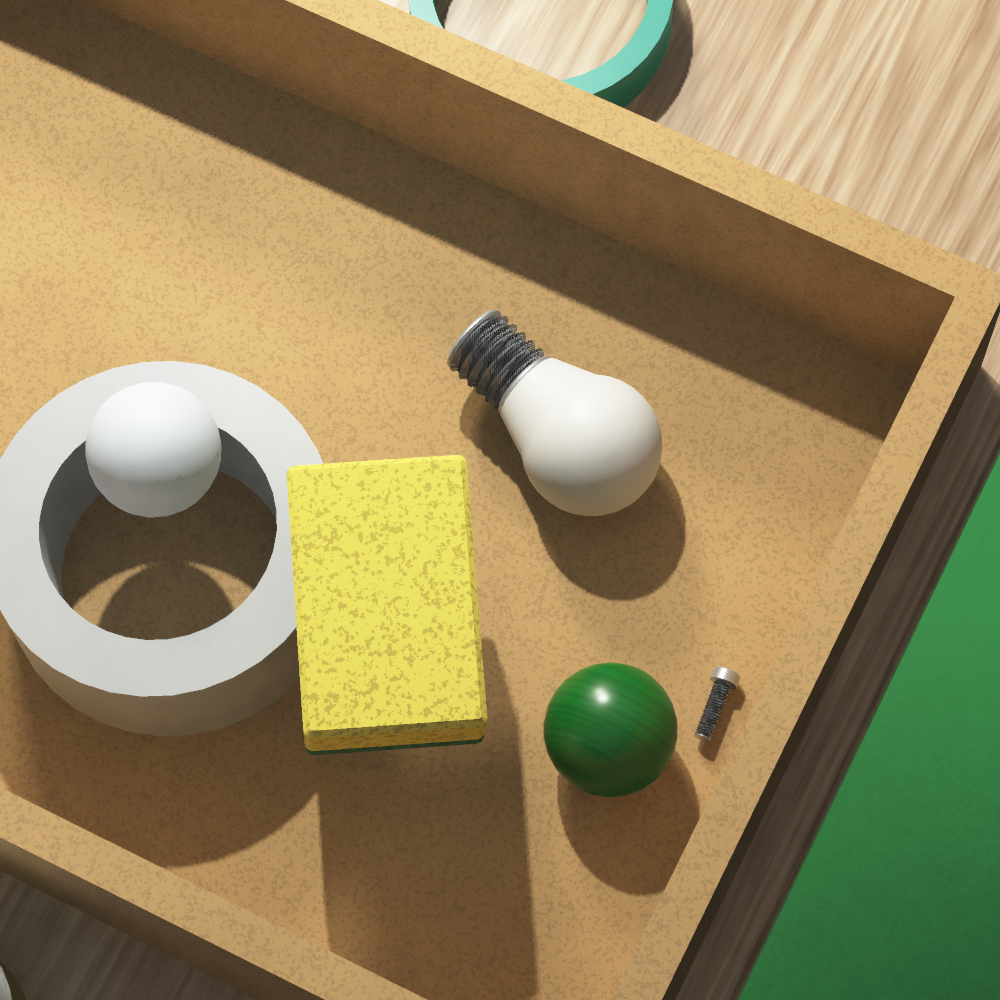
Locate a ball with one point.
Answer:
[153, 449]

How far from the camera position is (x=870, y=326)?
1046mm

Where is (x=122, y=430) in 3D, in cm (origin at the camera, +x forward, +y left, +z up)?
(97.5, 11.7, 2.2)

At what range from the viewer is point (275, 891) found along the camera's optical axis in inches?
39.72

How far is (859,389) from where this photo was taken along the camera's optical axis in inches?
41.81

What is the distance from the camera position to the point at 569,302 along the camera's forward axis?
3.525ft

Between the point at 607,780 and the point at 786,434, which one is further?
the point at 786,434

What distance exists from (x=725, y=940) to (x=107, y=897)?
199 millimetres

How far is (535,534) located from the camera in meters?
1.047

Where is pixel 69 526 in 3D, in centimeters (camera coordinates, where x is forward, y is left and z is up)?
(104.5, 14.3, -0.9)

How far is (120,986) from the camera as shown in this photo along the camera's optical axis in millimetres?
1003

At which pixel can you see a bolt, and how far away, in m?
(716, 701), 1.020 m

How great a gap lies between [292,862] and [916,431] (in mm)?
242

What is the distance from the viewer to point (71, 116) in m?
1.101

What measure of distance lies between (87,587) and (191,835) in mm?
92

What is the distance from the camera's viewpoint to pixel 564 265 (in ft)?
3.540

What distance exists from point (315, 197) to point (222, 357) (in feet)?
0.219
